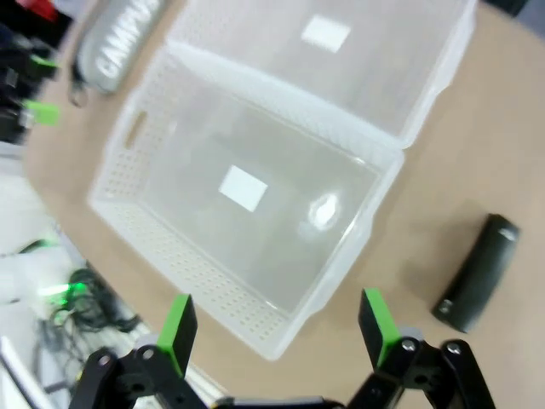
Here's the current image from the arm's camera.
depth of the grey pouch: 38.1 centimetres
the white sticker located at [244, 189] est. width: 3.5 centimetres
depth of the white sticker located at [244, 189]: 34.7 centimetres
